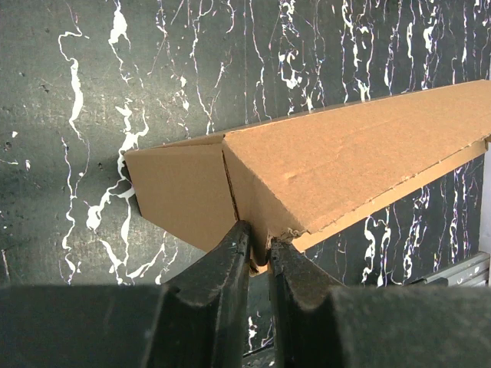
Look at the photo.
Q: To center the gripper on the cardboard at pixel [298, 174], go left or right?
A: Pretty sure it's right.
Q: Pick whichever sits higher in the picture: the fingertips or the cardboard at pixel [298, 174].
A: The cardboard at pixel [298, 174] is higher in the picture.
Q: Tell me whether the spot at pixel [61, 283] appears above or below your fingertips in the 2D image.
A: The spot at pixel [61, 283] appears below the fingertips in the 2D image.
